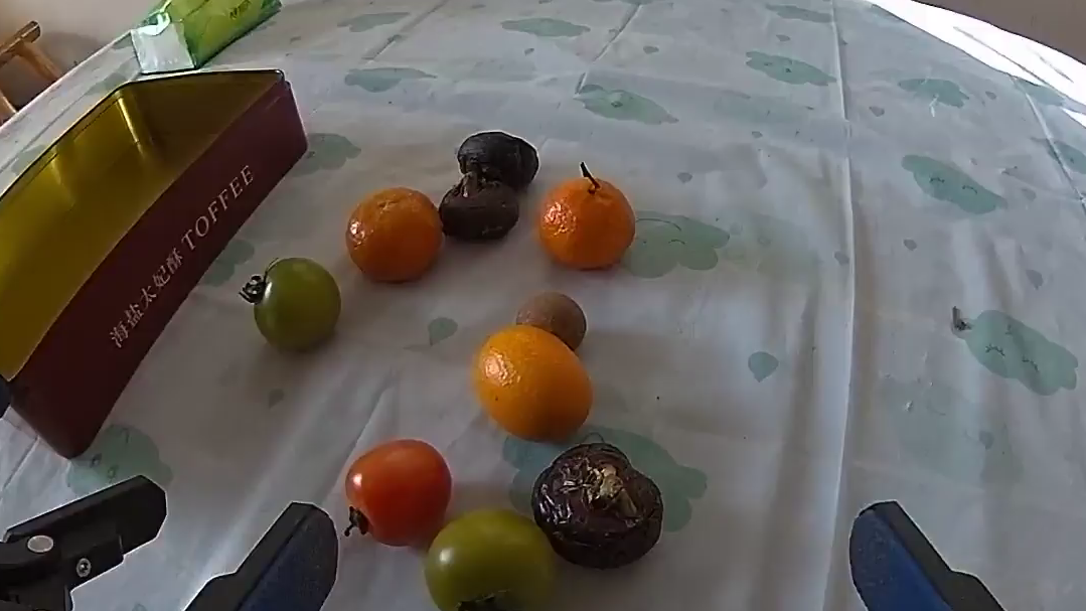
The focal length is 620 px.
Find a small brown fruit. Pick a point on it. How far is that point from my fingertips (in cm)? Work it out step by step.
Where the fingertips would meet: pixel (600, 500), depth ≈ 12.9 cm
Small brown fruit: pixel (551, 311), depth ≈ 22.2 cm
Ahead = object depth − fingertip depth = 22.2 − 12.9 = 9.3 cm
Right of the fingertips ≈ -1.7 cm
Down from the fingertips ≈ -4.3 cm
Distance = √(ahead² + right² + down²) = √(9.3² + (-1.7)² + (-4.3)²) = 10.4 cm
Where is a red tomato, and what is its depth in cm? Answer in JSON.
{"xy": [400, 488], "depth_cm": 17.1}
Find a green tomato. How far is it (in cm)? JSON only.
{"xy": [489, 566], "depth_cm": 15.2}
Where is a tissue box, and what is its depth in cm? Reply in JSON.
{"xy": [204, 11], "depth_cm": 42.1}
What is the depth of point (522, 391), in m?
0.191
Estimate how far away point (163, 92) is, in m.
0.324
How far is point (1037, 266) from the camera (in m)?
0.273
